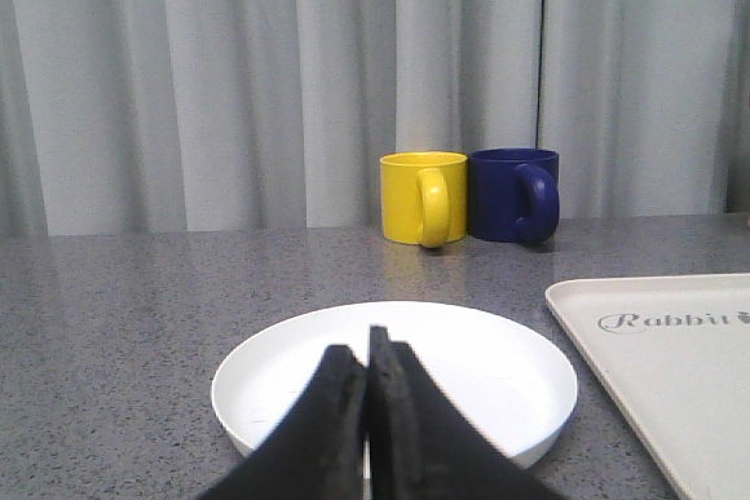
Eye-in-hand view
**Question:** If the image is split into two equal columns numbered 0 and 1 from the right, which holds the blue mug at (511, 181), column 1 or column 0?
**Answer:** column 0

**Question:** If a hook dragged the blue mug at (511, 181) horizontally until it lined up with the picture's centre, would it move right or left?
**Answer:** left

